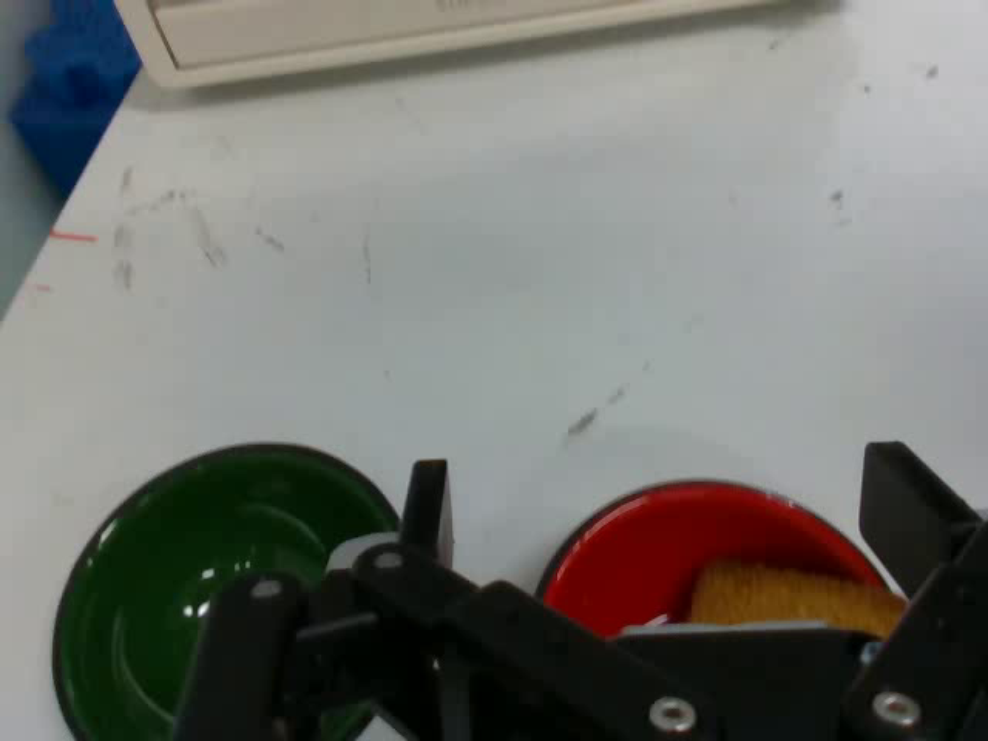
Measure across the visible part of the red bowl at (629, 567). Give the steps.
Actual size ≈ 12.6 cm
Edges: (544, 577), (829, 524)
Size in pixels = √((829 − 544)² + (577 − 524)²) = 290 px
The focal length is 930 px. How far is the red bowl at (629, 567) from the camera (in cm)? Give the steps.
Depth = focal length × actual size ÷ size in pixels = 930 × 12.6 ÷ 290 = 40.4 cm
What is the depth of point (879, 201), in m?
0.578
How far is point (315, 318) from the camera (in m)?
0.560
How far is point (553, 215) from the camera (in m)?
0.591
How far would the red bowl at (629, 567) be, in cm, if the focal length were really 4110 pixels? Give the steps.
Depth = focal length × actual size ÷ size in pixels = 4110 × 12.6 ÷ 290 = 178.6 cm
